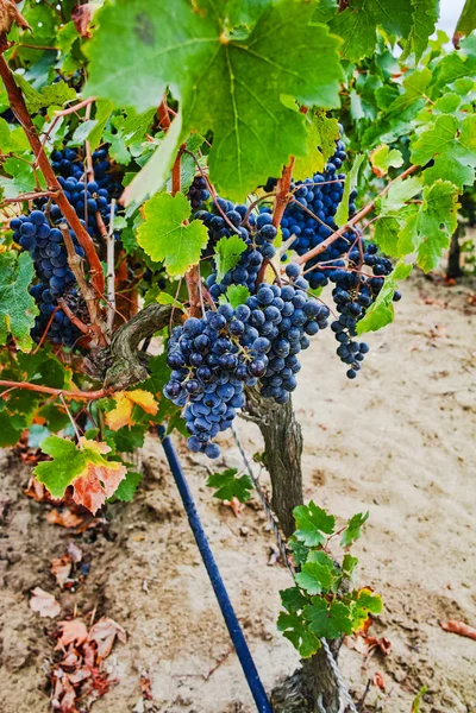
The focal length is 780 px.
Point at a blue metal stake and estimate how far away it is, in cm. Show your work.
Pixel: (214, 578)
Edges: (160, 426), (264, 711)
Size in the image = √((264 − 160)² + (711 − 426)²) = 303 px
Actual size ≈ 44.2 cm
Distance from the camera = focal length × actual size ÷ size in the image = 780 × 44.2 ÷ 303 = 113.8 cm
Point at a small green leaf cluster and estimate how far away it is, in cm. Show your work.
Pixel: (323, 582)
Edges: (314, 652), (325, 511)
Size in the image = √((325 − 314)² + (652 − 511)²) = 141 px
Actual size ≈ 17.4 cm
Distance from the camera = focal length × actual size ÷ size in the image = 780 × 17.4 ÷ 141 = 96.3 cm
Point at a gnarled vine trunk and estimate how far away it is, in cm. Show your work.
Pixel: (285, 504)
Edges: (273, 402), (313, 711)
Size in the image = √((313 − 273)² + (711 − 402)²) = 312 px
Actual size ≈ 41.3 cm
Distance from the camera = focal length × actual size ÷ size in the image = 780 × 41.3 ÷ 312 = 103.2 cm
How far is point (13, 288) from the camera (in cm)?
83.5
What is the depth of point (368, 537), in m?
1.494
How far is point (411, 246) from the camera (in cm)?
77.6
